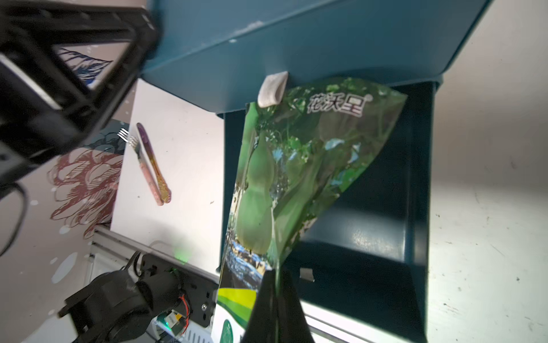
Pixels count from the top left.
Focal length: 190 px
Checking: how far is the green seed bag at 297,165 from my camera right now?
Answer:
104 millimeters
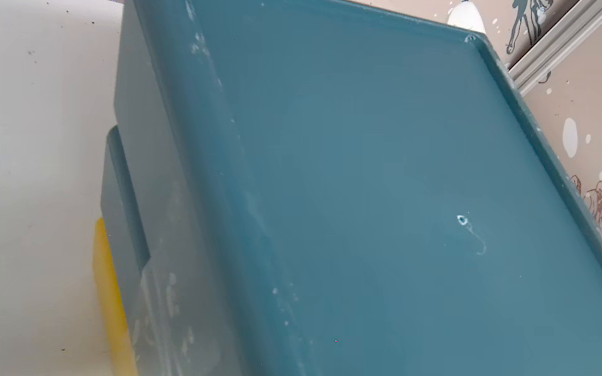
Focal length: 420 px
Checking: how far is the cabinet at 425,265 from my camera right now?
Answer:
137 millimeters
